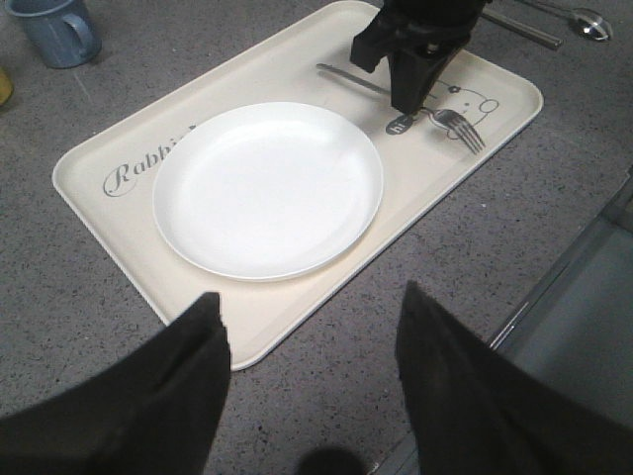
For this photo, is the surface at (552, 149) or the surface at (255, 75) closer to the camera? Return JSON.
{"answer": "surface at (552, 149)"}

For this photo, is the surface at (354, 451) or the surface at (361, 119) closer to the camera? Return JSON.
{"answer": "surface at (354, 451)"}

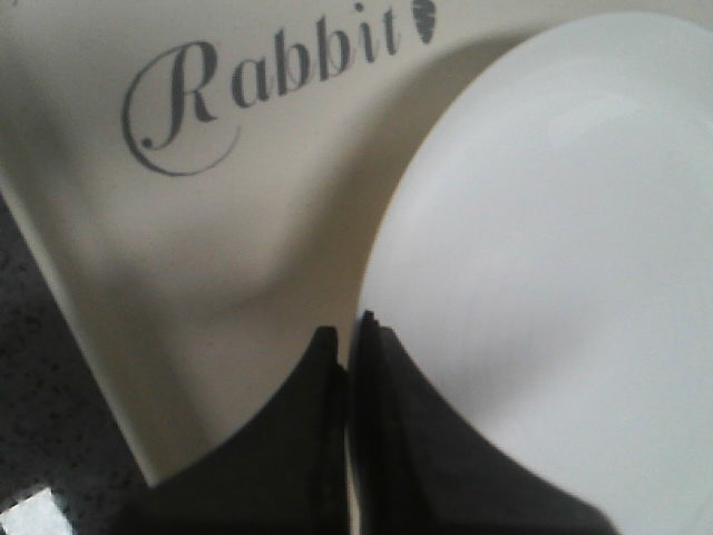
For this photo, is the surface at (521, 184) or the surface at (109, 134) closer to the camera? Return JSON.
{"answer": "surface at (109, 134)"}

For this photo, is the surface at (597, 56) or the surface at (84, 283) closer to the camera? Return JSON.
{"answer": "surface at (84, 283)"}

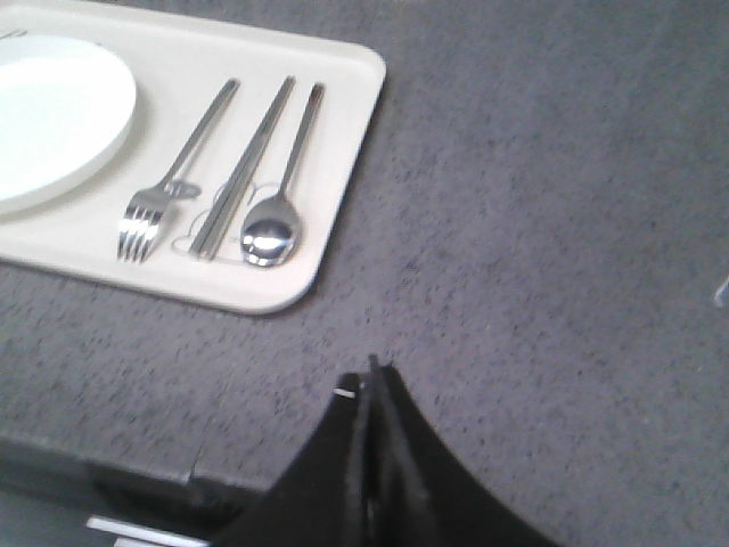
For this photo, is the surface at (681, 104) or the surface at (25, 263) closer to the camera? Return JSON.
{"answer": "surface at (25, 263)"}

For this photo, is the surface at (313, 146) or the surface at (98, 406) closer to the camera? Return JSON.
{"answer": "surface at (98, 406)"}

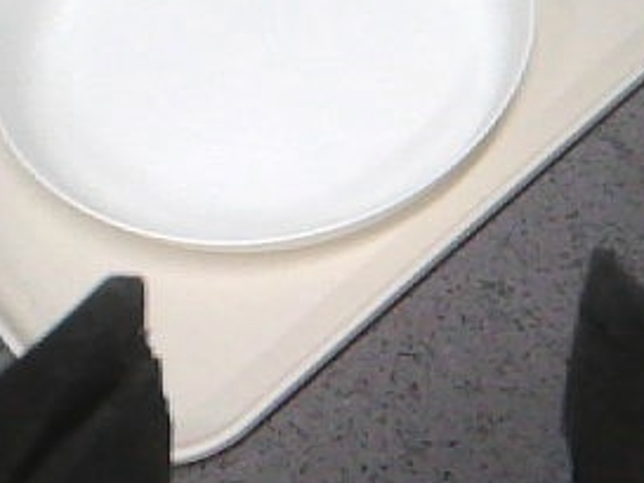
For this photo, is the surface at (482, 279) or the surface at (222, 29) closer to the camera? Return JSON.
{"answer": "surface at (482, 279)"}

